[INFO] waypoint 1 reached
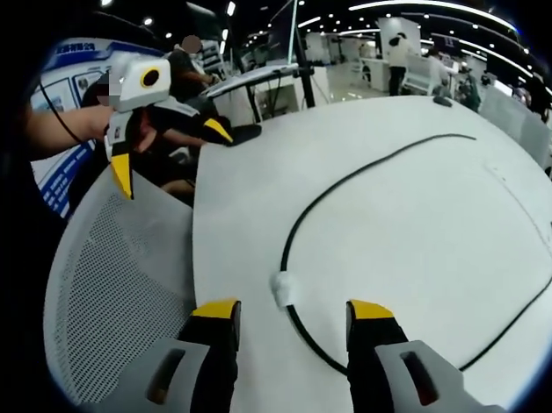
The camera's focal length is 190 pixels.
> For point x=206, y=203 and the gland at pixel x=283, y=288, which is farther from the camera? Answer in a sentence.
Comparing point x=206, y=203 with the gland at pixel x=283, y=288, the object at greater depth is point x=206, y=203.
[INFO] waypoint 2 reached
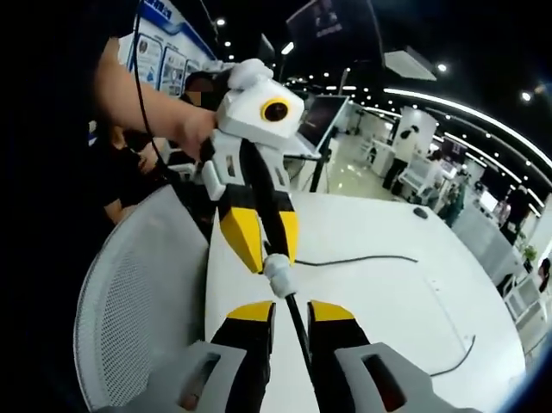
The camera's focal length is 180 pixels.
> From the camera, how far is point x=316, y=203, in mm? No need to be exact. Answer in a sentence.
Point x=316, y=203 sits 632 millimetres from the camera.
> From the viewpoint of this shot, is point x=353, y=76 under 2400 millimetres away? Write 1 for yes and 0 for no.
0
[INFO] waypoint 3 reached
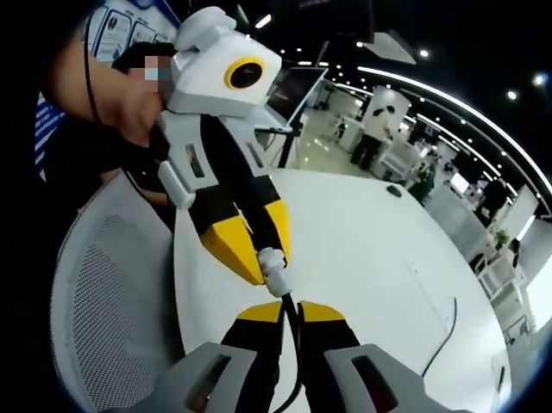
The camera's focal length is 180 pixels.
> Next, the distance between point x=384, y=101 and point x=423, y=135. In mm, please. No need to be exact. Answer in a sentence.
The vector from point x=384, y=101 to point x=423, y=135 has a length of 2690 millimetres.
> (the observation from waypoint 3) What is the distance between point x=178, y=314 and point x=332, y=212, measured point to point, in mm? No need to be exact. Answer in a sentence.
Measured in 3D, the distance from point x=178, y=314 to point x=332, y=212 is 466 millimetres.
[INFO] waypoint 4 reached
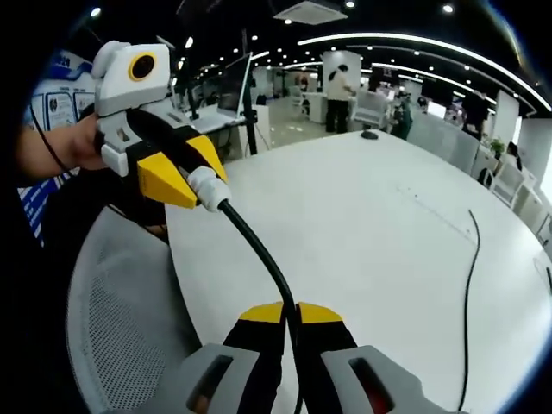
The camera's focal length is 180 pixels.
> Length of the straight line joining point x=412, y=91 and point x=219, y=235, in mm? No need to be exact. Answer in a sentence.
Going straight from point x=412, y=91 to point x=219, y=235 covers 5076 millimetres.
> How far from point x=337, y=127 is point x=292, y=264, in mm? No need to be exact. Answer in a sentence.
The actual distance between point x=292, y=264 and point x=337, y=127 is close to 3531 millimetres.
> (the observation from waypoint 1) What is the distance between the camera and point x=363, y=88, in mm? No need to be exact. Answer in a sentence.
Looking through the camera, point x=363, y=88 is about 3200 millimetres away.
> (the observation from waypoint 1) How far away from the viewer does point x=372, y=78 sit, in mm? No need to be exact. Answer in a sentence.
Point x=372, y=78 has a depth from the camera of 2873 millimetres.
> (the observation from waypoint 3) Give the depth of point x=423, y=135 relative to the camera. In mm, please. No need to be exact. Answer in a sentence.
The depth of point x=423, y=135 is 2356 millimetres.
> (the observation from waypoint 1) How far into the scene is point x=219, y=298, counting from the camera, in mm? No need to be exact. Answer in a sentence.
The camera is separated from point x=219, y=298 by 177 millimetres.
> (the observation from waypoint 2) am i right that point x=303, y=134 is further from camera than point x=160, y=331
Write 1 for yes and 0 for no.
1
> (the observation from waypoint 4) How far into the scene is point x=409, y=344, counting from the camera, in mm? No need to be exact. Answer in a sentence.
Relative to the camera, point x=409, y=344 sits at a depth of 163 millimetres.
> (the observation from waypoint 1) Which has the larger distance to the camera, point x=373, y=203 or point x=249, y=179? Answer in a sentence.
Given point x=373, y=203 and point x=249, y=179, the farther one from the lens is point x=249, y=179.
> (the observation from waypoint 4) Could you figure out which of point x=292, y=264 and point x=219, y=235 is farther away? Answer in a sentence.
Of point x=292, y=264 and point x=219, y=235, the more distant from the viewpoint is point x=219, y=235.
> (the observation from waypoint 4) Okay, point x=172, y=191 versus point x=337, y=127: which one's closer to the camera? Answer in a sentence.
Of point x=172, y=191 and point x=337, y=127, the shallower in depth is point x=172, y=191.
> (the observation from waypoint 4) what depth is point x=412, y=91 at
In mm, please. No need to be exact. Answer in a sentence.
The distance from the camera to point x=412, y=91 is 2828 millimetres.
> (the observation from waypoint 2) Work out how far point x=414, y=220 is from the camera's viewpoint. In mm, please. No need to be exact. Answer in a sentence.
Point x=414, y=220 sits 702 millimetres from the camera.
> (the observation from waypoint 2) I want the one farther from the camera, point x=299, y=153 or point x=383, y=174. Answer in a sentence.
Depth comparison of point x=299, y=153 and point x=383, y=174: the farther is point x=383, y=174.
